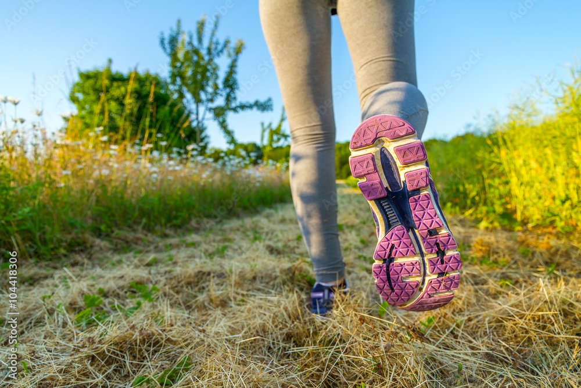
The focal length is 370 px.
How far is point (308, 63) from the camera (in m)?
0.70
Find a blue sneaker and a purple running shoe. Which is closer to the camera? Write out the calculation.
Blue sneaker: at (325, 296), depth ≈ 73.4 cm
Purple running shoe: at (405, 216), depth ≈ 50.6 cm
Compare the depths: 50.6 < 73.4
Closer: purple running shoe
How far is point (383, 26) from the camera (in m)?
0.60
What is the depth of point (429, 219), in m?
0.49
